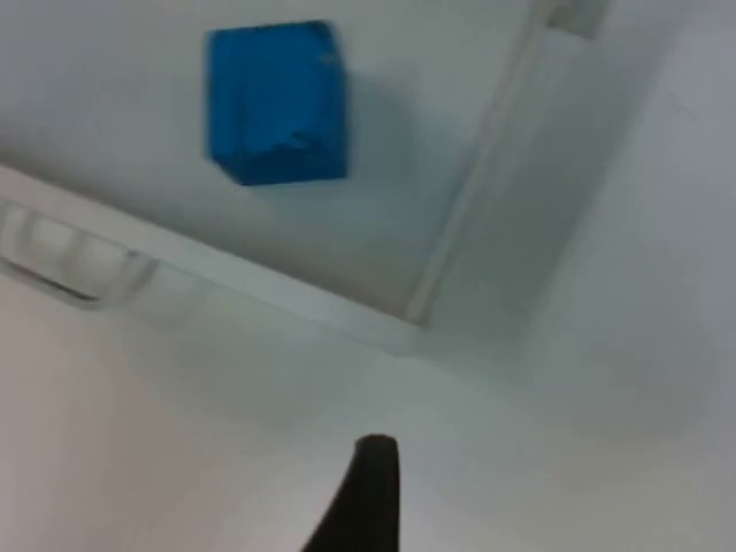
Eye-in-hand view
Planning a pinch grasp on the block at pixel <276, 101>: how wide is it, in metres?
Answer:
0.059
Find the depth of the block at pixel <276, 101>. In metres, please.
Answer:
0.270
